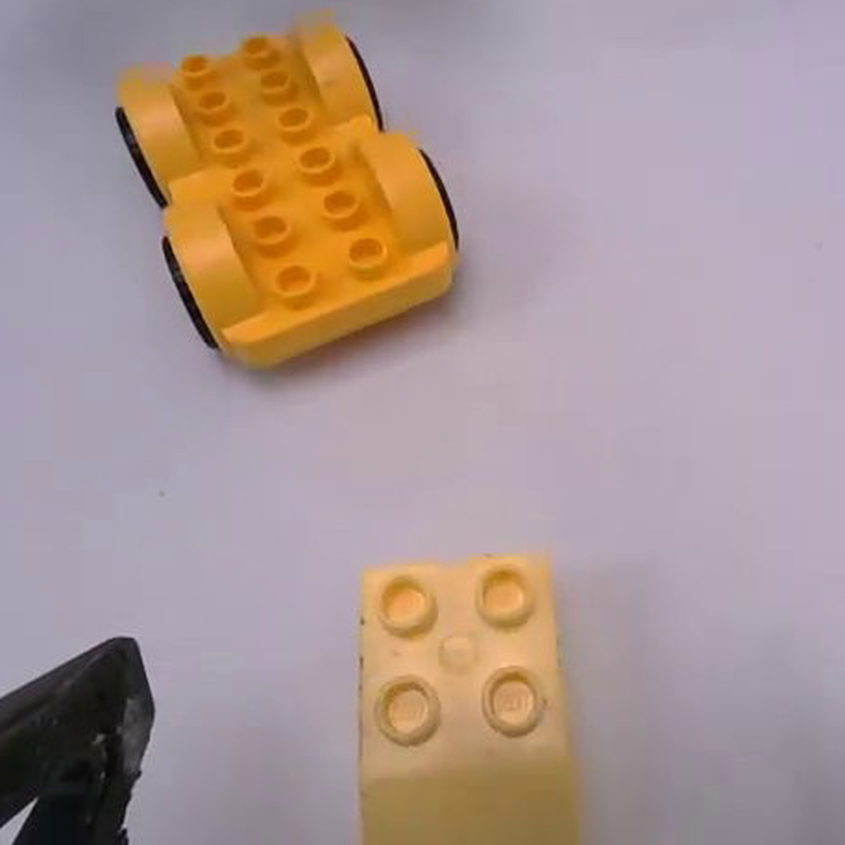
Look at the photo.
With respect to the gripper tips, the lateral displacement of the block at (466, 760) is 6 mm to the left.
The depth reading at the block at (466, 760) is 106 mm.
